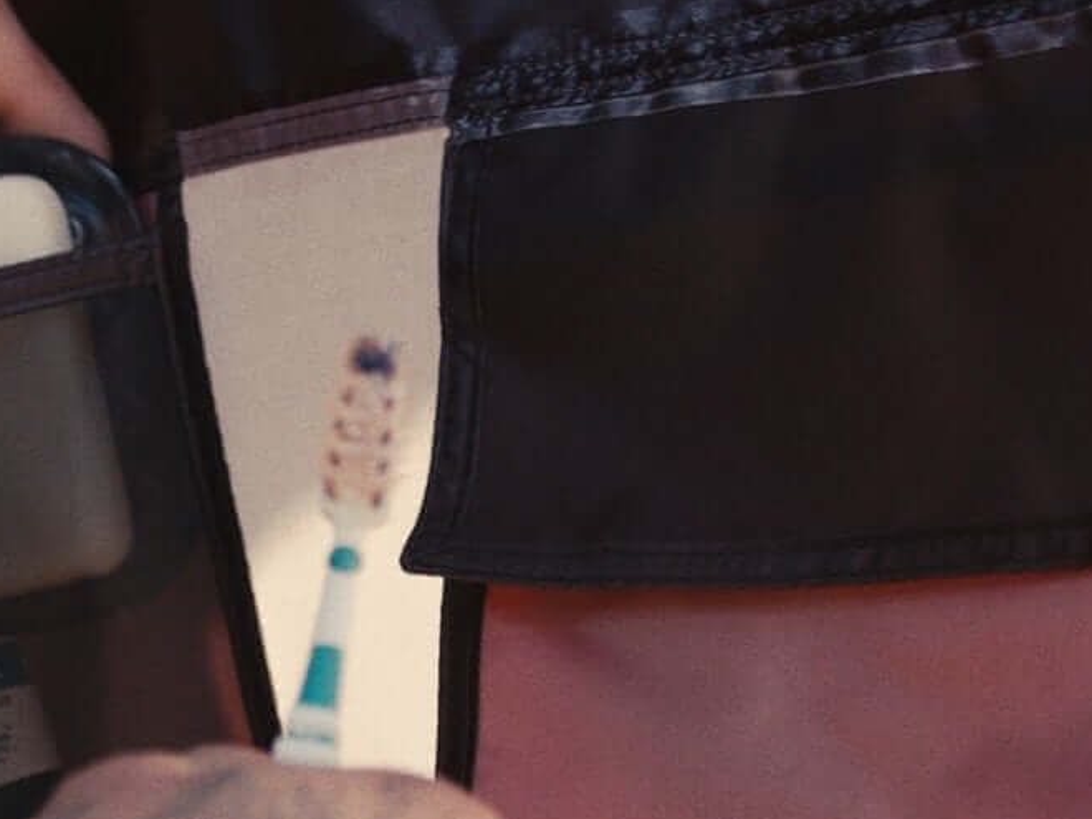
I need the width of the toothbrush seen at (348, 525).

About 1.2 centimetres

Tell me the distance from the viewpoint to the fabric flap pocket seen at (902, 505).

About 58.1 centimetres

